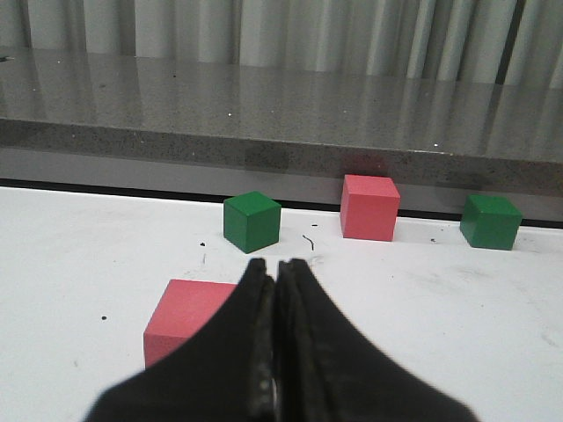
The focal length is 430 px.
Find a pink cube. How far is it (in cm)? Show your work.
Location: (180, 319)
Endpoints: (143, 355), (205, 281)
Apparent size = √((205 − 143)² + (355 − 281)²) = 97 px
Physical size ≈ 6.7 cm
Distance from the camera = focal length × physical size / apparent size = 430 × 6.7 / 97 = 29.7 cm
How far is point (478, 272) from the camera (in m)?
0.475
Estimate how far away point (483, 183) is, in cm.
56.2
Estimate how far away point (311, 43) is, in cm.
111.8
